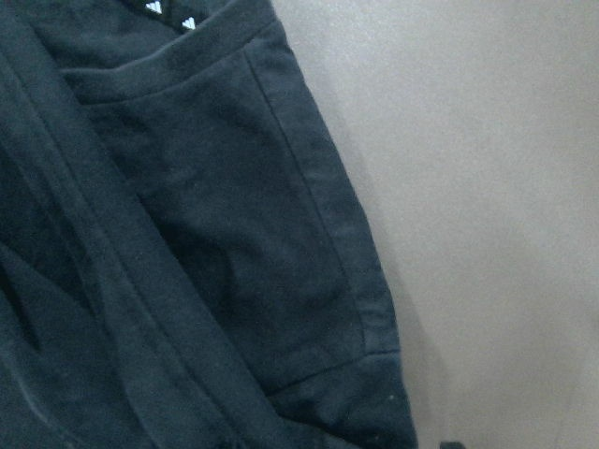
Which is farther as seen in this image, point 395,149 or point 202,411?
point 395,149

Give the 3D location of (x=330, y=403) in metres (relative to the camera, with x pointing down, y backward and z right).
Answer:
(0.064, -0.154, 0.011)

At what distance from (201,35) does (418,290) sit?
0.420 ft

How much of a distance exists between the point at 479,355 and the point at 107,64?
18.9 cm

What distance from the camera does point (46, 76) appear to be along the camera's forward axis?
0.173 m

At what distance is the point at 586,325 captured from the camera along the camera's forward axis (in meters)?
0.150

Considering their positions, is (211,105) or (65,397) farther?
(211,105)

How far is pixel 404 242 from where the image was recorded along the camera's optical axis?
0.161 m

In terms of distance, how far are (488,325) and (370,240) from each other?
0.051 m

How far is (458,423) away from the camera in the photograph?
151 millimetres

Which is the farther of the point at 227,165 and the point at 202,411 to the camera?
the point at 227,165

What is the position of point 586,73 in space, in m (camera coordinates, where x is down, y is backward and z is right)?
(-0.056, -0.160, 0.106)

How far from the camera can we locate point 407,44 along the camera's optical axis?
17.0 centimetres

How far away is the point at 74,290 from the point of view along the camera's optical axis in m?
0.166

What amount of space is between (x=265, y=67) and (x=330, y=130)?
1.38 inches

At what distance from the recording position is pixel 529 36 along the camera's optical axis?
6.45 inches

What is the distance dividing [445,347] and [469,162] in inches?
2.70

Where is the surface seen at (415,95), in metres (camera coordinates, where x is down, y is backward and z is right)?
(-0.049, -0.167, 0.044)

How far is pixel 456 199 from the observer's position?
160 millimetres

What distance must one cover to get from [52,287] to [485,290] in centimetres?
16.2

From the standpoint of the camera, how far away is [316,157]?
165mm
